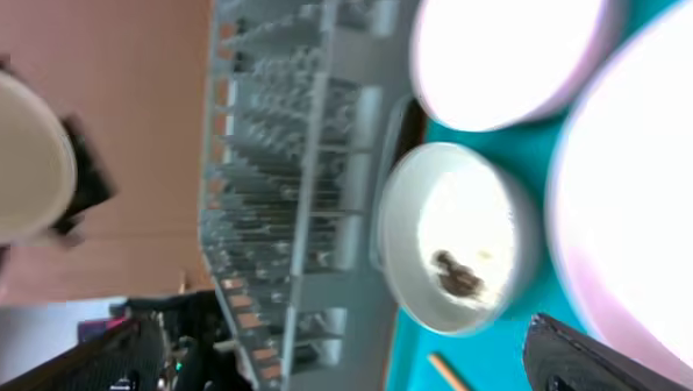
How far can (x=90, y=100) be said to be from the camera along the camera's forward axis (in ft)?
2.384

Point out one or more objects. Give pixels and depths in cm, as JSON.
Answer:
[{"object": "brown scrap", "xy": [459, 276], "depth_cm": 25.6}]

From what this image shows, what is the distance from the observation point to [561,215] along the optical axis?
19.8cm

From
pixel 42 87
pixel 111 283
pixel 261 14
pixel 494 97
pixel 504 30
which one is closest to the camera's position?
pixel 494 97

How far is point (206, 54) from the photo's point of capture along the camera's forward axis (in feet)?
2.618

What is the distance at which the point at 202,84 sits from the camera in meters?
0.809

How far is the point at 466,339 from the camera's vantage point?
10.86 inches

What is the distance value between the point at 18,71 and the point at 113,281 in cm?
45.2

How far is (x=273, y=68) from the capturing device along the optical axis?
570 millimetres

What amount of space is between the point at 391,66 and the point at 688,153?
0.189 metres

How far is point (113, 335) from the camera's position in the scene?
0.077 metres

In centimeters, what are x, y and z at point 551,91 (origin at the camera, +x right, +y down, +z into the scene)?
(10.1, -5.1, 18.5)

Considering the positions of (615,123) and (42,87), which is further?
(42,87)

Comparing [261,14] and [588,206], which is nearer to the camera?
[588,206]

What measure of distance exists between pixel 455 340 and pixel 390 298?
0.080m

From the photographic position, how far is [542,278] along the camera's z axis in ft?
0.742

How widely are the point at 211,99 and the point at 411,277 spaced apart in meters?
0.548

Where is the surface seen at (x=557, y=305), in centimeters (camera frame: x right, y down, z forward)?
(12.2, 6.4, 21.9)
